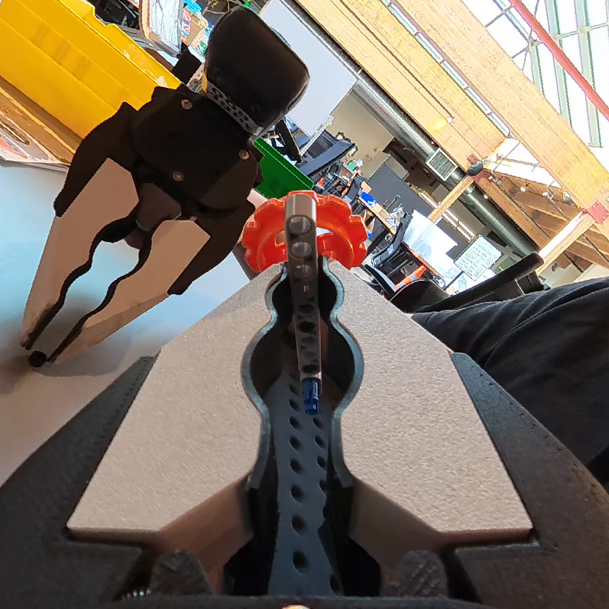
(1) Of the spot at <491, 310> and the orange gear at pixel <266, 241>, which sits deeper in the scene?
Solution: the spot at <491, 310>
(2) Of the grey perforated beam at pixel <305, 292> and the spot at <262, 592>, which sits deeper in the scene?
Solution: the spot at <262, 592>
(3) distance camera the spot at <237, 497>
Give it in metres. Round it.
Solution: 0.07m
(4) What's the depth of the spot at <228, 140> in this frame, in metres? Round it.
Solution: 0.27m
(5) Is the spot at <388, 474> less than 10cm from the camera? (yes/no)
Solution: yes
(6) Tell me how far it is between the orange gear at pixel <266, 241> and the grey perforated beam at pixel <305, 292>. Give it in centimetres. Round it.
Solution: 3cm
